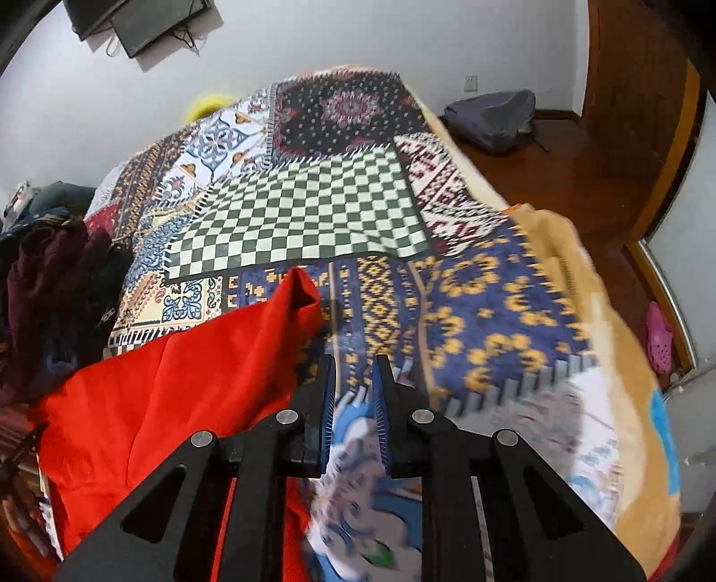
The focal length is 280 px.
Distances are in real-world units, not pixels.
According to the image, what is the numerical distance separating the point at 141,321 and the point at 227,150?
1.020ft

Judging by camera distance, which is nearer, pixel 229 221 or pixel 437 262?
pixel 437 262

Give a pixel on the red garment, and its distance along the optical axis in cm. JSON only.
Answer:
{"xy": [170, 394], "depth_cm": 14.9}

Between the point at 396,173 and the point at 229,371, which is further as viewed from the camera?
the point at 396,173

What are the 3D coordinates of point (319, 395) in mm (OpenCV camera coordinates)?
(-10, 33, 87)

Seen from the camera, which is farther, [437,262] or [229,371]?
[437,262]

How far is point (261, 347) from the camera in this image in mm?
160

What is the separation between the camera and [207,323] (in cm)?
18.6

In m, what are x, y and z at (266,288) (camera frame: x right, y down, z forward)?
(-0.072, -0.007, 0.233)

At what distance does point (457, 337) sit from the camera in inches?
5.65

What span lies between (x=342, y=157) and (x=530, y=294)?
0.980 ft

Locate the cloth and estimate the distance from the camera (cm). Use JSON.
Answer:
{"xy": [302, 287], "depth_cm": 18.2}

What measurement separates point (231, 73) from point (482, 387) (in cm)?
133.4

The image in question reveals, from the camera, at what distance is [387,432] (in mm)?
73

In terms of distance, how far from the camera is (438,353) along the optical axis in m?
0.144

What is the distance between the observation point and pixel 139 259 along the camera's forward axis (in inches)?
10.98

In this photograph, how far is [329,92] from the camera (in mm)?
394

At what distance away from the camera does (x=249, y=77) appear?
849 mm

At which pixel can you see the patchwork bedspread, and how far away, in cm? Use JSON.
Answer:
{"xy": [304, 224], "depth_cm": 27.1}

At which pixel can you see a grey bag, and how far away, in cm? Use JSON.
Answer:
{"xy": [492, 117], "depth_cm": 85.9}

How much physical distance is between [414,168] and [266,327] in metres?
0.266
